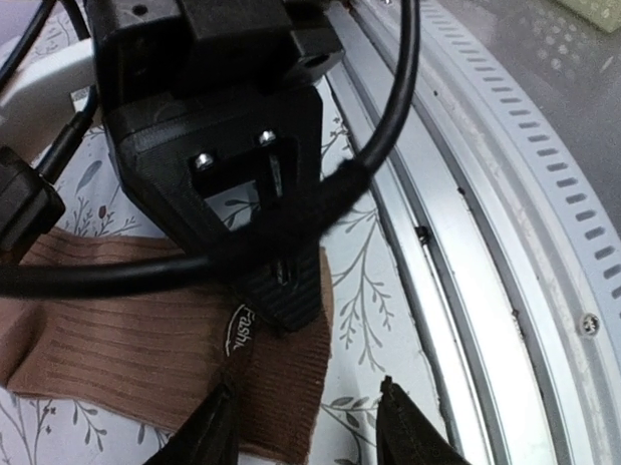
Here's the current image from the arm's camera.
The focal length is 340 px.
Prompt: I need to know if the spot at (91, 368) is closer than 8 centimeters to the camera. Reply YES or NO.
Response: NO

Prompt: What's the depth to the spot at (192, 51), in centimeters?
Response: about 6.5 centimeters

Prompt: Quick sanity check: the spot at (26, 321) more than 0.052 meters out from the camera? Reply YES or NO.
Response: YES

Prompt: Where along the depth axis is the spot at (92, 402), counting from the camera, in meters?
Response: about 0.115 meters

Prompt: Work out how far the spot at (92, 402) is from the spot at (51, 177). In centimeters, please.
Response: about 9.7 centimeters

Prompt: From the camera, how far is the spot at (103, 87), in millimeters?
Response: about 76 millimeters

